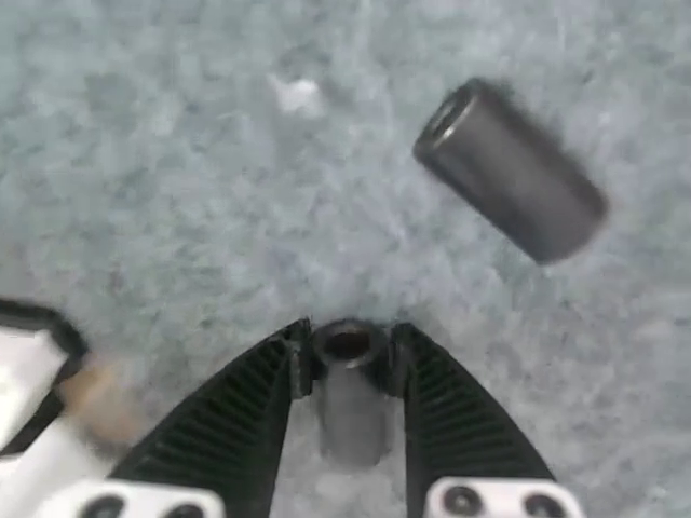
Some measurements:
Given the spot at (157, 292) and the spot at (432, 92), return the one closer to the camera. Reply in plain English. Closer: the spot at (432, 92)
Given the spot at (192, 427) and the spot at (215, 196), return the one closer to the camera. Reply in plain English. Closer: the spot at (192, 427)
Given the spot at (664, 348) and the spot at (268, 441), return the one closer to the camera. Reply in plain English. Closer: the spot at (268, 441)
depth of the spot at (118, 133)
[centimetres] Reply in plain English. Roughly 10.9 cm from the viewpoint.
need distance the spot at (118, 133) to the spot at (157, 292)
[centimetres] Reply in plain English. The distance is about 4.0 cm.
